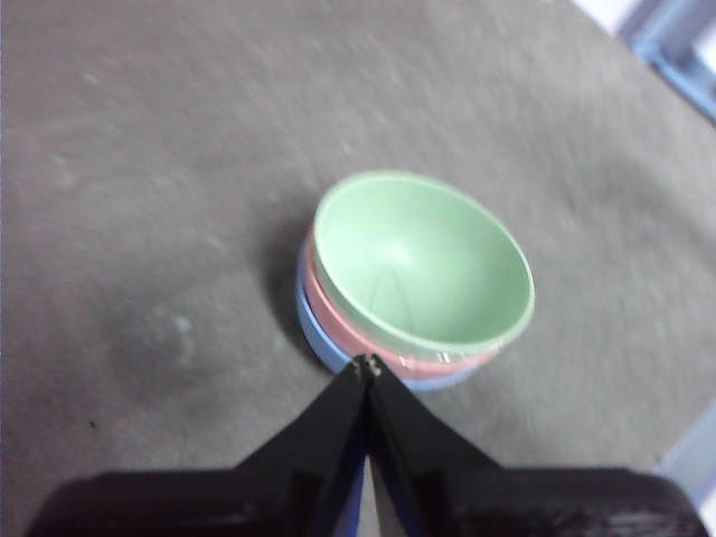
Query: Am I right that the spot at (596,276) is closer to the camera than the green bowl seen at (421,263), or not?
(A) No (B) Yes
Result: A
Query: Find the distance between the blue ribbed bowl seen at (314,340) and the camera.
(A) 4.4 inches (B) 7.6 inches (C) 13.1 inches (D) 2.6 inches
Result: C
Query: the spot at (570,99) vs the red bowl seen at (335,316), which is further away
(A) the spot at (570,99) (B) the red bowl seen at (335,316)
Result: A
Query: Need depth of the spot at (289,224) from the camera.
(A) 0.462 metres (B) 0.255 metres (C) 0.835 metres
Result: A
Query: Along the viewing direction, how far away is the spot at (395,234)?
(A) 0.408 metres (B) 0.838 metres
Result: A
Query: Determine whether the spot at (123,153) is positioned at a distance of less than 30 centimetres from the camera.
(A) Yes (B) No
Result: B
